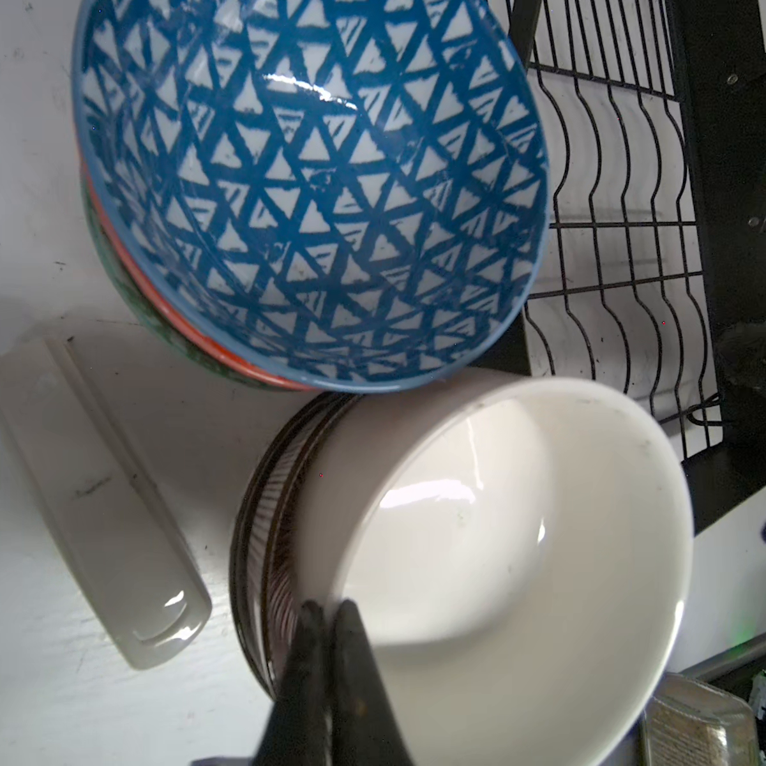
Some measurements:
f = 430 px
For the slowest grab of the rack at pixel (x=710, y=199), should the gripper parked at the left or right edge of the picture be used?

left

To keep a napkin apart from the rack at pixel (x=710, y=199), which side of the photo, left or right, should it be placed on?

left

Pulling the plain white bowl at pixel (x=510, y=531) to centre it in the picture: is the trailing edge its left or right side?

right

